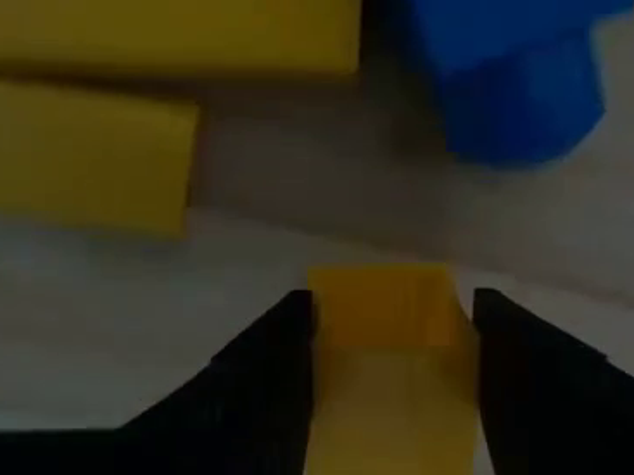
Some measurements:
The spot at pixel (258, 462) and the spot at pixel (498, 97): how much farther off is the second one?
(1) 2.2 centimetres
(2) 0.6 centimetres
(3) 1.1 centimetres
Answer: 1
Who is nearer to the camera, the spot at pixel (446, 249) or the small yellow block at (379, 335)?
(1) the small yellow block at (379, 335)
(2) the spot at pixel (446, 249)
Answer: 1
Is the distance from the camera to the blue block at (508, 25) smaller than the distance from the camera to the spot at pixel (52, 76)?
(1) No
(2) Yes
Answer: 2
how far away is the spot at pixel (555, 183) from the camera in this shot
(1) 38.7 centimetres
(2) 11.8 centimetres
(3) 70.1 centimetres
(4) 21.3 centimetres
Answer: 2
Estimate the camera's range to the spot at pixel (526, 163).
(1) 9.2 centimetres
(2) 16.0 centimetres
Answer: 1
